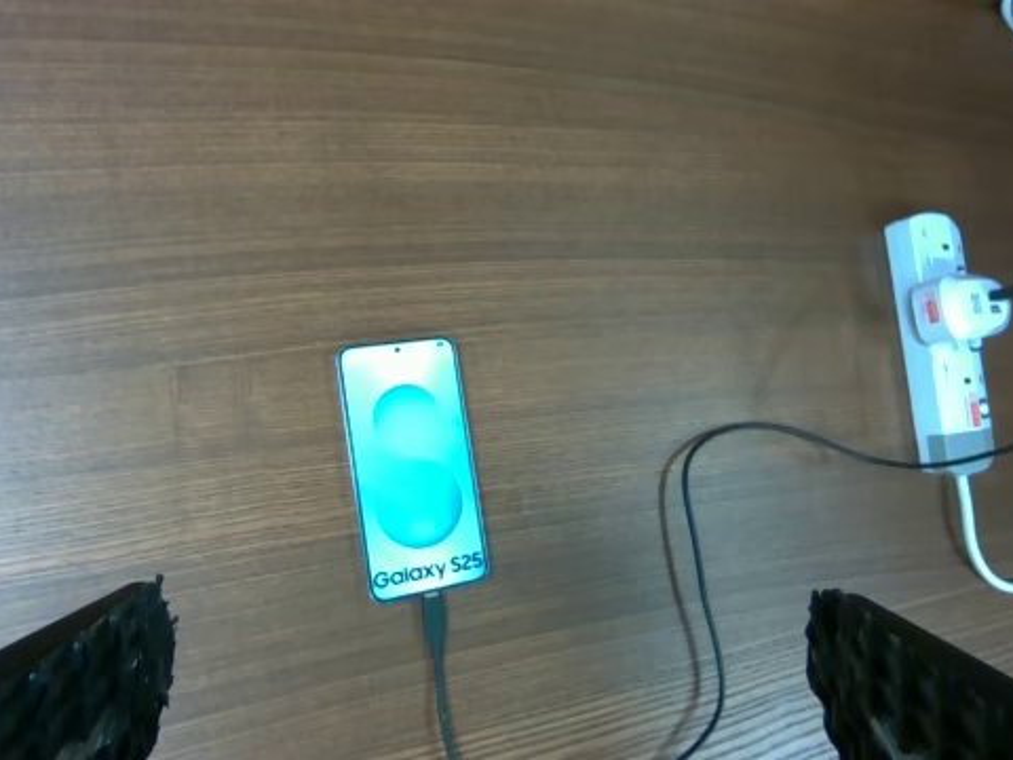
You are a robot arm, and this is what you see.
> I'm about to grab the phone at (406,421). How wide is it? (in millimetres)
71
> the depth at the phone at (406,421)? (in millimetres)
399
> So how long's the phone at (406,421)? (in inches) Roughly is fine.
6
